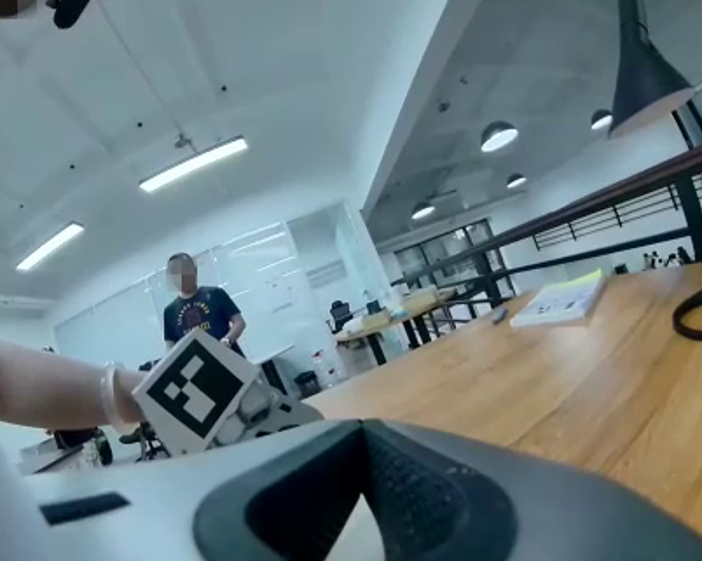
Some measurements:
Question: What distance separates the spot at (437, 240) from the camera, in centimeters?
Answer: Around 643.8 centimeters

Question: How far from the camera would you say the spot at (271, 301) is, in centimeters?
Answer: Around 353.7 centimeters

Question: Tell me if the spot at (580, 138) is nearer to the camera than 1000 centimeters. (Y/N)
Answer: Y

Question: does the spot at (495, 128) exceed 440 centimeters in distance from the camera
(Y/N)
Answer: N

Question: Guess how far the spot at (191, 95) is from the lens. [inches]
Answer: Around 94.4 inches

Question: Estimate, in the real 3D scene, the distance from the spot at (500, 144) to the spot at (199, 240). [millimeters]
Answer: Around 4342 millimeters

